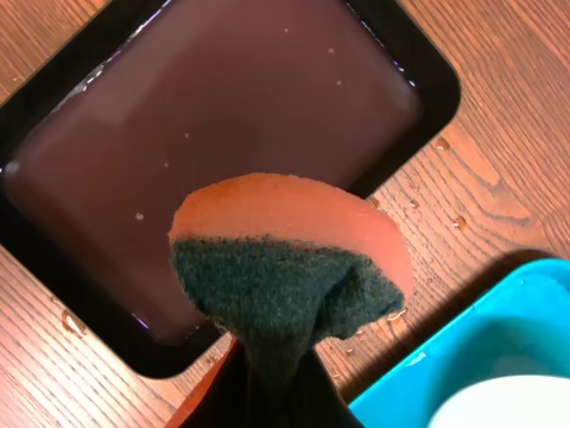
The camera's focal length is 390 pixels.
Operator: In this picture, how far from the camera is the dark tray at pixel (x=213, y=132)? [millimetres] No need to be exact.
Robot: 262 mm
Operator: I want the one farther from the camera, point (x=456, y=335) or point (x=80, y=178).
Robot: point (x=456, y=335)
Operator: How far off is point (x=253, y=314) from whoever took this picture? [millimetres] No need to be exact.
Robot: 69 mm
Operator: Estimate the camera's range to point (x=396, y=29). [millimetres] No need to be exact.
Robot: 245 mm
Operator: Identify whichever of point (x=222, y=377) and point (x=443, y=39) lies farther from the camera.
Robot: point (x=443, y=39)
Operator: Would point (x=162, y=136) be more than 600 mm from the camera in this shot? (yes/no)
Robot: no
Operator: Report the point-to-point distance between the dark tray at pixel (x=213, y=132) and point (x=456, y=335). [millimetres] No need to be exact.
Robot: 233 mm
Operator: What's the as-the-crow-flies distance from point (x=443, y=39) to point (x=253, y=314)? [millimetres] No need to be exact.
Robot: 279 mm
